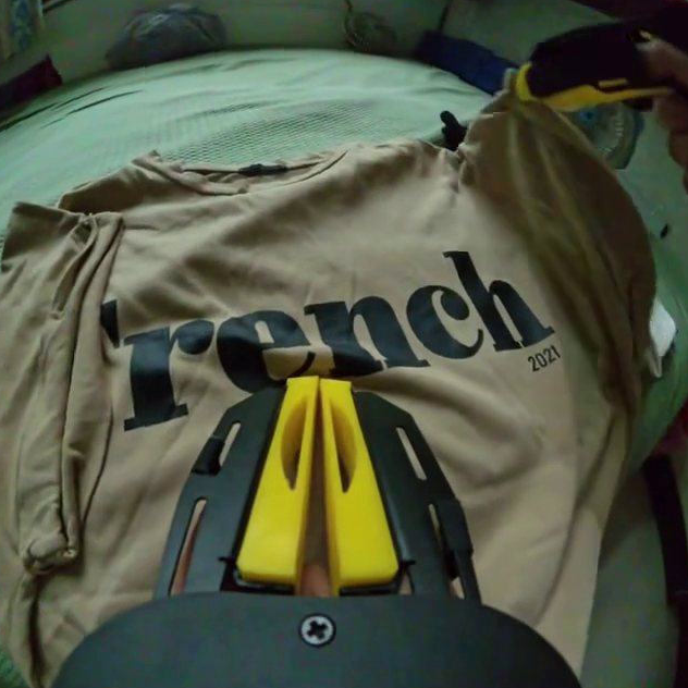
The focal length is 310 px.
1. Does the spot at (388, 245) lie farther from the camera than the spot at (144, 252)?
Yep.
2. From the camera, how far is the spot at (233, 390)? Tell me briefly.
Depth: 213 mm.
3. Which one is closer up, the spot at (570, 324) or the spot at (75, 469)? Tell me briefly.
Looks like the spot at (75, 469).
4. Please report the distance between the lens and the spot at (384, 210). Tell me briefly.
Roughly 354 mm.
5. Are the camera and the spot at (367, 124) less than 1100 mm apart?
Yep.
6. How far is it from the spot at (367, 124) over to the spot at (75, 469)? Tell me briefly.
Best guess: 668 mm.
